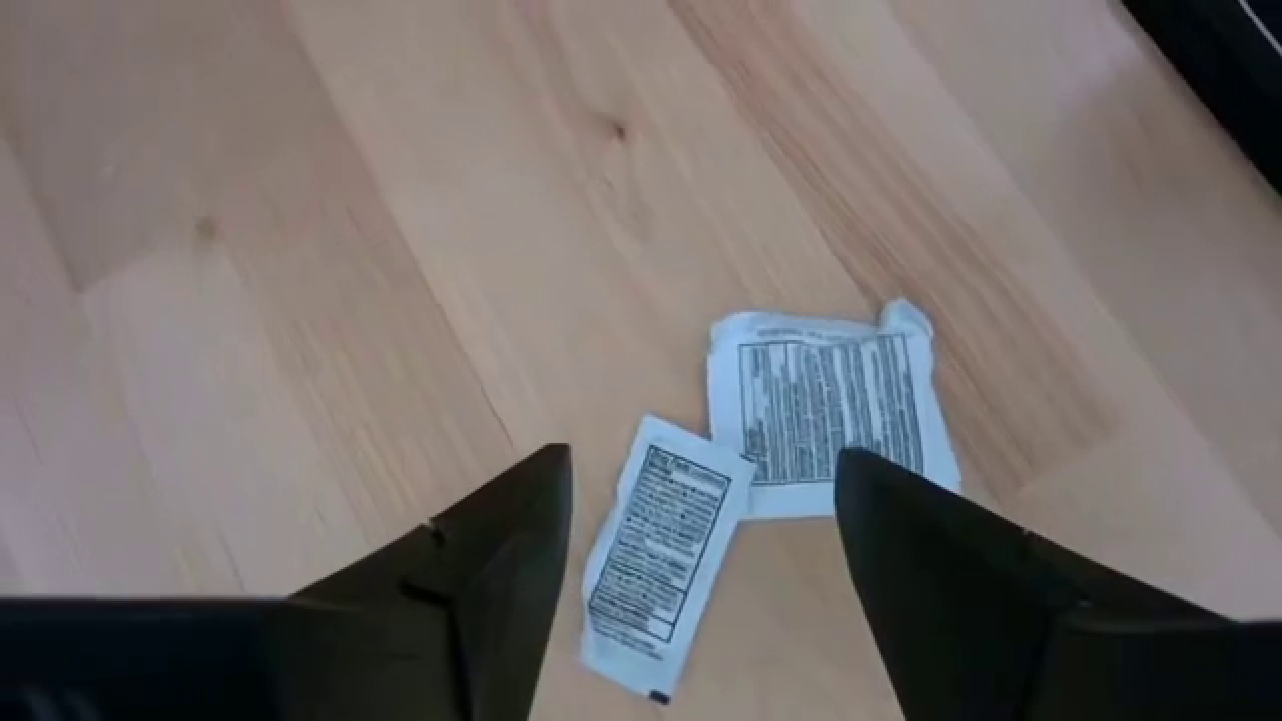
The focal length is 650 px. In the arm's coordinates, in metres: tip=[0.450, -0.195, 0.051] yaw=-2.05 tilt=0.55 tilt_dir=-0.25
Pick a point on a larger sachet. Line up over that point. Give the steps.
Larger sachet: pixel (832, 407)
Spot straight below the gripper: (717, 483)
Error right in the image ≈ 0.027 m
Error up in the image ≈ 0.017 m
Image right, in the arm's axes = (cos(yaw), sin(yaw)) = (cos(-2.05), sin(-2.05)) = (-0.461, -0.887)
Image up, in the arm's axes = (-sin(yaw), cos(yaw)) = (0.887, -0.461)
Move = error right × image right + error up × image up = 0.027 × (-0.461, -0.887) + 0.017 × (0.887, -0.461) = (0.003, -0.032) m
Goal = tip + move = (0.450, -0.195) + (0.003, -0.032) = (0.453, -0.227) m
Distance to move = √(0.003² + (-0.032)²) = 0.032 m
Lined up already (within 0.02 m)? 0.032 ≥ 0.02, so no
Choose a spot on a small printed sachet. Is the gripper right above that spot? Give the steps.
Small printed sachet: pixel (658, 551)
Spot straight below the gripper: (717, 483)
Error right in the image ≈ -0.015 m
Error up in the image ≈ -0.017 m
Image right, in the arm's axes = (cos(yaw), sin(yaw)) = (cos(-2.05), sin(-2.05)) = (-0.461, -0.887)
Image up, in the arm's axes = (-sin(yaw), cos(yaw)) = (0.887, -0.461)
Move = error right × image right + error up × image up = -0.015 × (-0.461, -0.887) + (-0.017) × (0.887, -0.461) = (-0.008, 0.021) m
Goal = tip + move = (0.450, -0.195) + (-0.008, 0.021) = (0.442, -0.174) m
Distance to move = √((-0.008)² + 0.021²) = 0.022 m
Lined up (within 0.02 m)? 0.022 ≥ 0.02, so no
